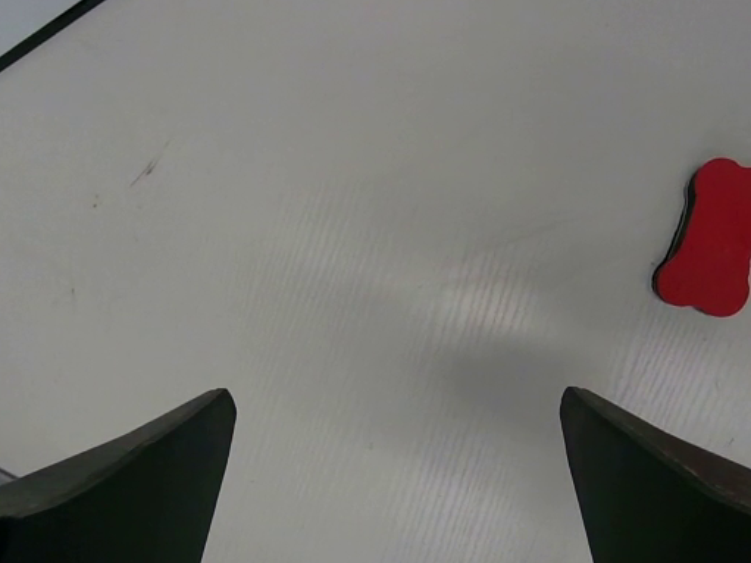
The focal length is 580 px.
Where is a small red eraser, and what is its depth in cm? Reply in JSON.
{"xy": [703, 275], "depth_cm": 26.8}
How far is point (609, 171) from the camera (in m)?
0.291
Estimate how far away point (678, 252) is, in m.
0.270
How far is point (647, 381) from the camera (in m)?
0.290
